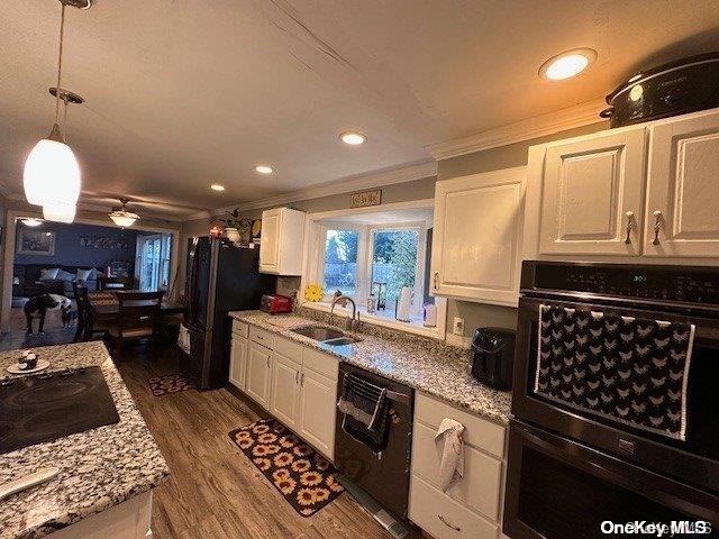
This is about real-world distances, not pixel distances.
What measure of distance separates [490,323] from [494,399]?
55 centimetres

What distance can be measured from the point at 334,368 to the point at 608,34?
6.94 ft

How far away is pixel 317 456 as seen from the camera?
2.31 metres

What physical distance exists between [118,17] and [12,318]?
8621 millimetres

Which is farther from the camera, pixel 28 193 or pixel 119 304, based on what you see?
pixel 119 304

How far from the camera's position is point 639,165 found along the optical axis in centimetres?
105

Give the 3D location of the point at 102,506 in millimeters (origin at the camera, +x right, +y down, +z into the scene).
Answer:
(-609, 564, 712)

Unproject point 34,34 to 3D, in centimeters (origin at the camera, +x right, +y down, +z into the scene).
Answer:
(-129, -93, 119)

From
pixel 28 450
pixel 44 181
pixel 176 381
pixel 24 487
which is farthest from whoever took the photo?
pixel 176 381

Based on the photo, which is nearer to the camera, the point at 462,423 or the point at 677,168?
the point at 677,168

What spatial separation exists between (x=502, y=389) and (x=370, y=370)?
29.0 inches

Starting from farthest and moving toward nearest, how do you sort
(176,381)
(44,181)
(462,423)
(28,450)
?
(176,381)
(462,423)
(44,181)
(28,450)

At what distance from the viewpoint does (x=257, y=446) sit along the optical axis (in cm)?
240

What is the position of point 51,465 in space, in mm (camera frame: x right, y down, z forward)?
(-850, 541, 828)

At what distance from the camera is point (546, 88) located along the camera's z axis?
1342 millimetres

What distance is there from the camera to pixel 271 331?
2779 millimetres

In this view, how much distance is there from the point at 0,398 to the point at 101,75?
146 centimetres

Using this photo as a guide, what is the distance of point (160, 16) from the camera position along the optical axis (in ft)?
3.47

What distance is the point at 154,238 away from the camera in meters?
8.54

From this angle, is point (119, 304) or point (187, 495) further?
point (119, 304)

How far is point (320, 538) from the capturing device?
5.37 ft

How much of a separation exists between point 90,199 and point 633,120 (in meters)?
6.60

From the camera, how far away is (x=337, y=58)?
48.3 inches
